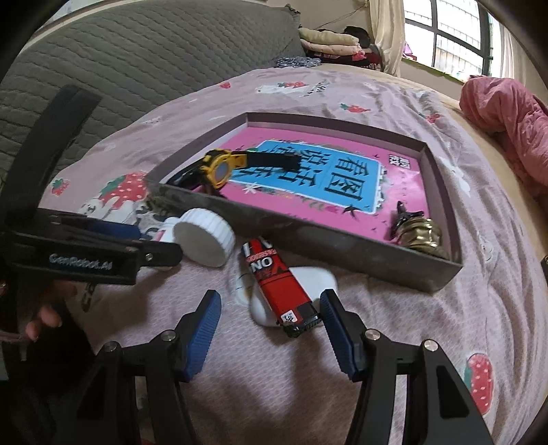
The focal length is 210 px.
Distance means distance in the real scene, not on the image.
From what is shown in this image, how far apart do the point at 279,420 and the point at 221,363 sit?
0.172 feet

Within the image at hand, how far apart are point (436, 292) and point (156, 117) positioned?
68.2 centimetres

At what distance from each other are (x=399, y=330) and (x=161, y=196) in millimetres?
245

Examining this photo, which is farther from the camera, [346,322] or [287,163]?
[287,163]

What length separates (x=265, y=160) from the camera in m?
0.22

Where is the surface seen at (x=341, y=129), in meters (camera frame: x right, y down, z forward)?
(0.104, -0.166, 0.274)

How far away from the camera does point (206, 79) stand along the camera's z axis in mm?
691

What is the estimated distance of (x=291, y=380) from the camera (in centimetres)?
10.6

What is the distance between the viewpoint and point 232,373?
110mm

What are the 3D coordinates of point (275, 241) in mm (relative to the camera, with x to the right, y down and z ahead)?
(3, 2, 162)

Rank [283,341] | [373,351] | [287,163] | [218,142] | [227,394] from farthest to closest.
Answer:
[218,142] → [287,163] → [283,341] → [227,394] → [373,351]

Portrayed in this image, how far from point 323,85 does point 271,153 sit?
1.703 ft

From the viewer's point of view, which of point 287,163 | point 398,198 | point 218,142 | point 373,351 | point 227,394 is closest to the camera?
point 373,351

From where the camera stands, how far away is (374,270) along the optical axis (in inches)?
5.31

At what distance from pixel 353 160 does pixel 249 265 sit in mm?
193

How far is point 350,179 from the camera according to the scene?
0.21 meters

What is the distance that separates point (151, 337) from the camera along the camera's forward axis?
0.418 feet

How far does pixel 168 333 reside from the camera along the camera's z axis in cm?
7.4

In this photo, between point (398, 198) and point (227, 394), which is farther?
point (398, 198)

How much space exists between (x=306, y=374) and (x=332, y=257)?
3.23 inches

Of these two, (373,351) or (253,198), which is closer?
(373,351)

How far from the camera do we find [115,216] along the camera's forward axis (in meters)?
0.21

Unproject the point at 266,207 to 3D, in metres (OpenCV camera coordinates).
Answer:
(-0.005, -0.029, 0.188)
